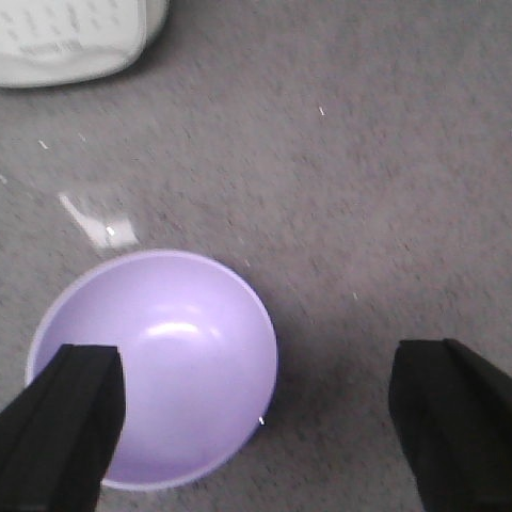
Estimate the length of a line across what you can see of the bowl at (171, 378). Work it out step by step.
Actual size ≈ 13.2 cm
Edges: (90, 271), (231, 456)
Size in the image = √((231 - 90)² + (456 - 271)²) = 233 px
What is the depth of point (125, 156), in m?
0.43
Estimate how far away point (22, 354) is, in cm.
34.8
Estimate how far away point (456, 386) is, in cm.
9.7
